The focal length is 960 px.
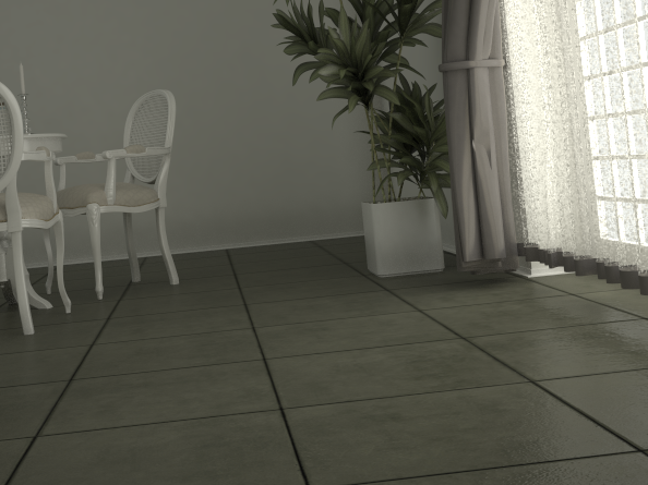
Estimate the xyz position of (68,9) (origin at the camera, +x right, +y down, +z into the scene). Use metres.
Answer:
(-1.87, -1.70, 6.83)

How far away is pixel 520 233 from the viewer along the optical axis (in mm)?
4214

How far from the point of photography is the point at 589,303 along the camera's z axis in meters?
3.49

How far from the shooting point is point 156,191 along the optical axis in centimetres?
509

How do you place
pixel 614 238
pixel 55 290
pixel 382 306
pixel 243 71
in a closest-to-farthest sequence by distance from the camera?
pixel 614 238
pixel 382 306
pixel 55 290
pixel 243 71

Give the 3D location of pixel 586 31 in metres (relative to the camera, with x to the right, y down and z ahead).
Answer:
(0.86, -0.70, 3.16)

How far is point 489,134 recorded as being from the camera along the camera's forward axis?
4022 millimetres

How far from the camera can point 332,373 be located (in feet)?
8.93

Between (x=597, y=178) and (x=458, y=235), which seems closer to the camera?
(x=597, y=178)

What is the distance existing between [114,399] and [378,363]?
2.43 feet

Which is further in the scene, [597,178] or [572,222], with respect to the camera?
[572,222]

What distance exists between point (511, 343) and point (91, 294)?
2724 millimetres

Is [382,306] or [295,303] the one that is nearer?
[382,306]

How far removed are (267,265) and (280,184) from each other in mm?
1538

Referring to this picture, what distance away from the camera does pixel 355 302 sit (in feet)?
13.0

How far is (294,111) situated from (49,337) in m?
3.71

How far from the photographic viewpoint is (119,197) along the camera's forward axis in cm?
483

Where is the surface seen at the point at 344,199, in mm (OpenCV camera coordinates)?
(149, -317, 7194)

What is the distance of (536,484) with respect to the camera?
1.74 meters

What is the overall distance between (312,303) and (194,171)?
322 cm

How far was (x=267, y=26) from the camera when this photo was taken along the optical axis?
23.1 feet

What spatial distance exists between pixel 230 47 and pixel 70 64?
3.88ft

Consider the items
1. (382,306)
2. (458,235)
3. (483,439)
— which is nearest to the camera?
(483,439)
